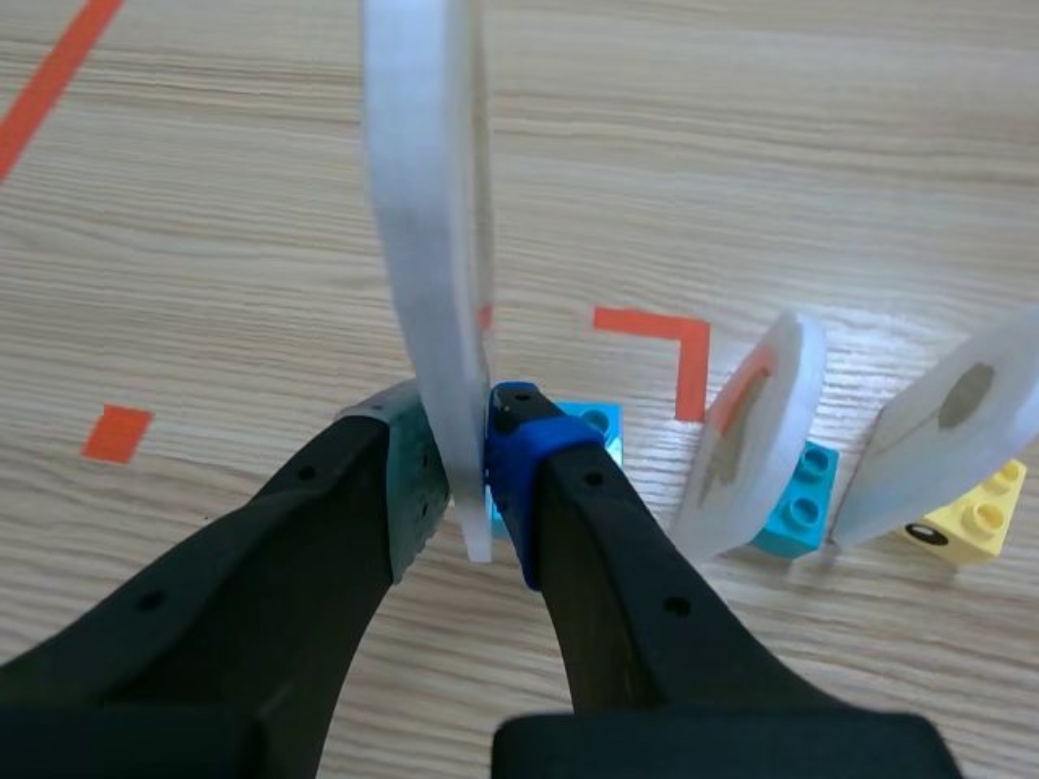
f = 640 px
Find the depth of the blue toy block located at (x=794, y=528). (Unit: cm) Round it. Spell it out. seventeen centimetres
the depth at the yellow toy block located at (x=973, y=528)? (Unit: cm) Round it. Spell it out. eighteen centimetres
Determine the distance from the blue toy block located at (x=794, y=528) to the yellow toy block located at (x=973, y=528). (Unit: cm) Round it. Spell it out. five centimetres
